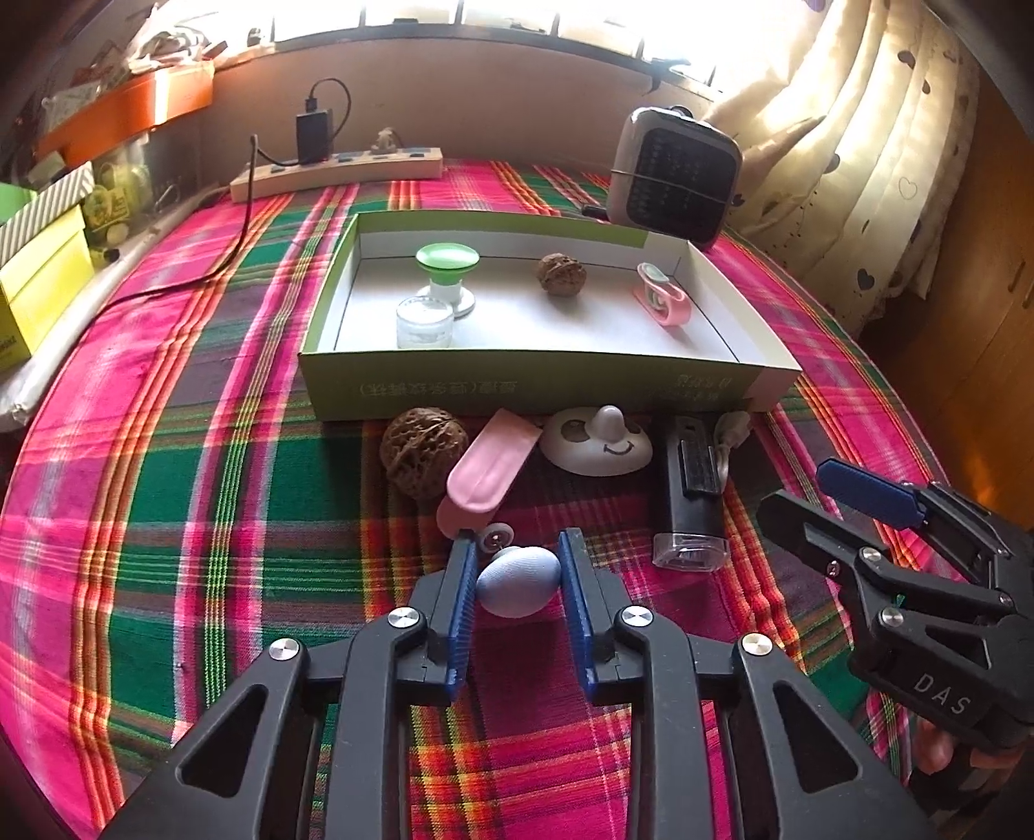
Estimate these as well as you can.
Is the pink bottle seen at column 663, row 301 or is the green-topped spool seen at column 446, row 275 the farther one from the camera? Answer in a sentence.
Of the pink bottle seen at column 663, row 301 and the green-topped spool seen at column 446, row 275, the more remote from the camera is the pink bottle.
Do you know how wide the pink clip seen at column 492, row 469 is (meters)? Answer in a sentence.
The pink clip seen at column 492, row 469 has a width of 0.018 m.
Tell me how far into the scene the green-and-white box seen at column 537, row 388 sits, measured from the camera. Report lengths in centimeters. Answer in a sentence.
Measured from the camera, the green-and-white box seen at column 537, row 388 is 15.4 cm away.
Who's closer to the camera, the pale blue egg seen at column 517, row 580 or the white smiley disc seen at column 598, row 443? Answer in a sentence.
Between the pale blue egg seen at column 517, row 580 and the white smiley disc seen at column 598, row 443, the one more in the foreground is the pale blue egg.
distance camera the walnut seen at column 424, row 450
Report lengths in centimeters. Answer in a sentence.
In camera coordinates, the walnut seen at column 424, row 450 has a depth of 12.1 cm.
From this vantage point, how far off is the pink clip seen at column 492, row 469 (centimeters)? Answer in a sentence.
From where the picture was taken, the pink clip seen at column 492, row 469 is about 12.3 cm away.
